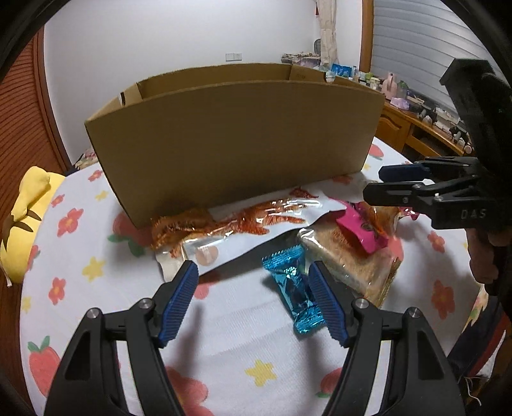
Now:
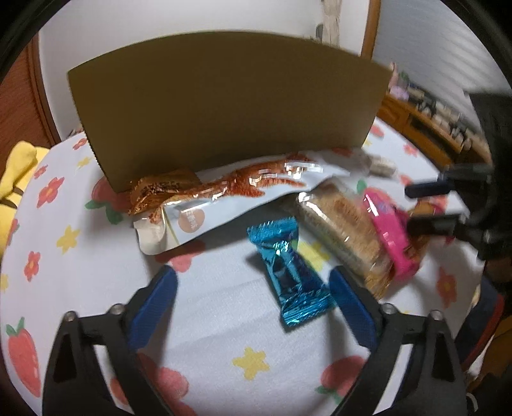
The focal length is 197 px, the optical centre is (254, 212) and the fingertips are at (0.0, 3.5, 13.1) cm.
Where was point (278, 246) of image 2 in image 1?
[288, 271]
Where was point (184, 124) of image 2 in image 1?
[196, 169]
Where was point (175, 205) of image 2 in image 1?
[192, 242]
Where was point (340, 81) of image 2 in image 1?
[336, 115]
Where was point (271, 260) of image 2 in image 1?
[283, 282]
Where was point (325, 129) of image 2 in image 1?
[324, 162]
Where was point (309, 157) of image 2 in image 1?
[310, 192]
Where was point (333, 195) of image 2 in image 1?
[330, 227]
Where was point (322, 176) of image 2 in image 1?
[320, 212]
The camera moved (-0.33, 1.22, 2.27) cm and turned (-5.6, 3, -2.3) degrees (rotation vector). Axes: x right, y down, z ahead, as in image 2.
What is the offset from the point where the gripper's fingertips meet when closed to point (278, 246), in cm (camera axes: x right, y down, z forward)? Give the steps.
Match in image 1: (288, 271)
Lens distortion: small
Without the rotation = (288, 271) rotated by (5.6, -3, 2.3) degrees = (275, 251)
Disparity in y = 251 − 246 = 5 px, too small to triangulate
Depth ≈ 11.6 cm
Right of the camera = (x − centre x) × depth / focal length = (278 − 254) × 11.6 / 197 = 1.4 cm
Down from the camera = (y − centre y) × depth / focal length = (246 − 212) × 11.6 / 197 = 2.0 cm
Offset = (right, down, depth) − fingertips = (1.4, 2.0, 11.6) − (0.0, 3.5, 13.1) = (1.4, -1.5, -1.5) cm
Between the fingers? maybe
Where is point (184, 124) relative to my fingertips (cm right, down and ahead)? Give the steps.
Match in image 1: (196, 169)
Lens distortion: too large to triangulate
Depth ≈ 13.0 cm
Right of the camera ≈ -5.2 cm
Down from the camera ≈ -6.6 cm
Offset = (right, down, depth) − fingertips = (-5.2, -6.6, 13.0) − (0.0, 3.5, 13.1) = (-5.2, -10.1, -0.1) cm
Between the fingers? no
